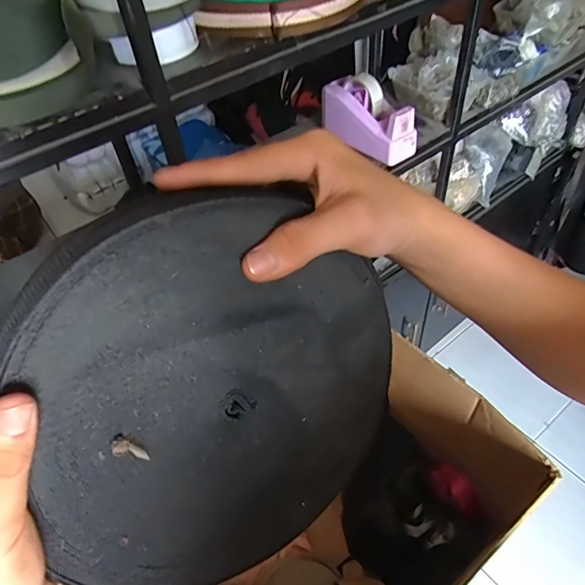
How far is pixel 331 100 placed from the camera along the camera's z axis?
2.806ft

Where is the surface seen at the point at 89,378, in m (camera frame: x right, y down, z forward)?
(-0.090, 0.038, 0.204)

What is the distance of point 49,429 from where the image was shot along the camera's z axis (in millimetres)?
201

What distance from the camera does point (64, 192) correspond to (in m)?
2.542

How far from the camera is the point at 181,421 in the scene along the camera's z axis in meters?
0.237

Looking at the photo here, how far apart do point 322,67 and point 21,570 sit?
6.879 ft

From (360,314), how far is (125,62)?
1.444 ft

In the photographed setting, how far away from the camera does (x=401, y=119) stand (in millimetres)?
790

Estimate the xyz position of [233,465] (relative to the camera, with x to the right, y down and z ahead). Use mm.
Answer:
(-34, 99, 264)

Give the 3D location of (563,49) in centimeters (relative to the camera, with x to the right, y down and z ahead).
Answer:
(60.0, -53.7, 101.8)

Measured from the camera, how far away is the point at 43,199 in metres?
2.460

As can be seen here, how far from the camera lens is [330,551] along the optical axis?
794 millimetres

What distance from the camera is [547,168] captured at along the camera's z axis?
4.543ft

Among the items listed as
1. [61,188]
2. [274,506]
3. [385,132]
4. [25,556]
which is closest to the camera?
[25,556]

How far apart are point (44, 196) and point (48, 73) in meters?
2.311

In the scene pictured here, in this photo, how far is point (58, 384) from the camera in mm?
197

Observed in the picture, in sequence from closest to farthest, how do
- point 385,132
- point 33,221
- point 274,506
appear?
point 274,506 < point 385,132 < point 33,221

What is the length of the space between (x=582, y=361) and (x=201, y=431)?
25.9 centimetres

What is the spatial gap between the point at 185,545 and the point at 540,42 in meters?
1.144

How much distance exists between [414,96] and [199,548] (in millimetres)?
921

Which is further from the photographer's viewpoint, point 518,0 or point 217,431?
point 518,0

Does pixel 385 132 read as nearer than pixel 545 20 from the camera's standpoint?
Yes

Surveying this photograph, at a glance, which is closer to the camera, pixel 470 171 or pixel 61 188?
pixel 470 171
